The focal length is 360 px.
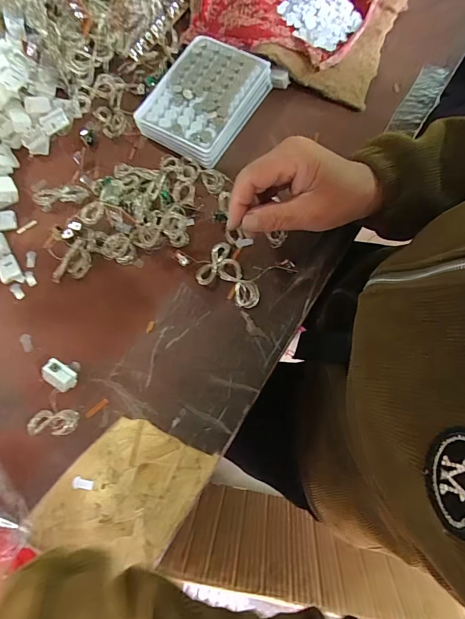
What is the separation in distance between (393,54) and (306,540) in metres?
0.642

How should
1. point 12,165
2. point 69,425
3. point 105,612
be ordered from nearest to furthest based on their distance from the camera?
point 105,612 < point 69,425 < point 12,165

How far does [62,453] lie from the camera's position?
1.021 feet

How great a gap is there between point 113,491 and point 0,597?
14.7 cm

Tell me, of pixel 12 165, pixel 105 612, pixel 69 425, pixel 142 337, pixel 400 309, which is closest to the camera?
pixel 105 612

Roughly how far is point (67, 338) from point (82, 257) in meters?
0.079

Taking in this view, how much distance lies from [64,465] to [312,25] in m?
0.536

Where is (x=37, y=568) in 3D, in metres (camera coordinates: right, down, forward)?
(-0.094, 0.125, 0.172)

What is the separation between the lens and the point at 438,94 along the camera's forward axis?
0.397 m

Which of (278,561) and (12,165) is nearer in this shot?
(12,165)

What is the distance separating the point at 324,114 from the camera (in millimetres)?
394

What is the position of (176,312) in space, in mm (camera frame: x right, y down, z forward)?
(-53, 2, 344)

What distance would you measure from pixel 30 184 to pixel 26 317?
149 millimetres

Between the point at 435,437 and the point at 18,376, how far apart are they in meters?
0.335

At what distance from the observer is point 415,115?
1.284 ft

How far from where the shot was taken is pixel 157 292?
0.349m

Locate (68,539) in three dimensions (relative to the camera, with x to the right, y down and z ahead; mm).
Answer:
(-134, 189, 293)

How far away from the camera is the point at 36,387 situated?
0.326 m

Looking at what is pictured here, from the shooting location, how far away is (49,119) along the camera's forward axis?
1.259 ft

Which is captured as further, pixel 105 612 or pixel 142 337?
pixel 142 337

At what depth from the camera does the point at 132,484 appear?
0.993 feet

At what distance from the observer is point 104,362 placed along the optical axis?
0.332 m
